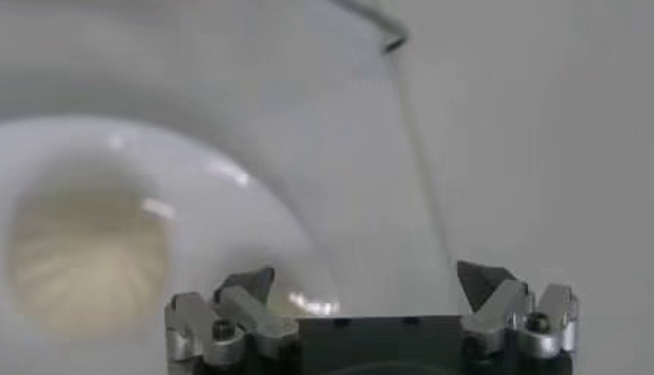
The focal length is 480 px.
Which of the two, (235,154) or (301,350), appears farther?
(235,154)

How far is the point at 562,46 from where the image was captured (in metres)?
0.377

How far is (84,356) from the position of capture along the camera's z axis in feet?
0.910

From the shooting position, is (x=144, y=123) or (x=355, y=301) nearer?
(x=144, y=123)

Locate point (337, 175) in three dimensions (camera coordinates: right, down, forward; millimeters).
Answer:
(11, -12, 445)

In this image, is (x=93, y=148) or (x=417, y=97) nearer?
(x=93, y=148)

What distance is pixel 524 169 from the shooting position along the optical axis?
416 millimetres

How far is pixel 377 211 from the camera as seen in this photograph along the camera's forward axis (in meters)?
0.462

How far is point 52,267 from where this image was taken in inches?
10.97

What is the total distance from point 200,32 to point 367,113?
183mm

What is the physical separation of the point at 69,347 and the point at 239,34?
27.8cm

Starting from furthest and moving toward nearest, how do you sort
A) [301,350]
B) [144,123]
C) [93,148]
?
[144,123] → [93,148] → [301,350]

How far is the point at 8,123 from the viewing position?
0.869 feet

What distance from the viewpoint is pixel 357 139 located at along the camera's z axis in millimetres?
477

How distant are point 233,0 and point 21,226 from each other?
0.264 meters

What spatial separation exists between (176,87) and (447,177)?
273 mm

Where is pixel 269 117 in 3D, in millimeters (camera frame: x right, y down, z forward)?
(-49, -60, 417)

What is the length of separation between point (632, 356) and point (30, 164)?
0.433m

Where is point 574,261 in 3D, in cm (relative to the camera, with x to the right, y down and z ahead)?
(20.4, 6.1, 38.8)

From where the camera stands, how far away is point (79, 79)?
0.328 m

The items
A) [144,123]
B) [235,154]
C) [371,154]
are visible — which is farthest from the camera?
[371,154]

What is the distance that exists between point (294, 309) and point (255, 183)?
0.314ft

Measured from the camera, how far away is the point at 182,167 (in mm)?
329
